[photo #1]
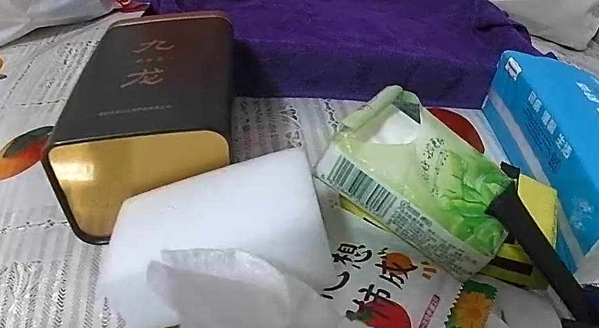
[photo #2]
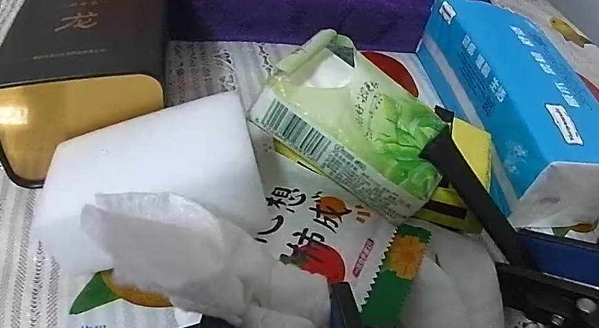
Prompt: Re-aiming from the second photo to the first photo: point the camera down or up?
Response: up

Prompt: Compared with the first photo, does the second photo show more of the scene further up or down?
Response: down

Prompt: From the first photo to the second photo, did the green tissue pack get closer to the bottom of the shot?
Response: no

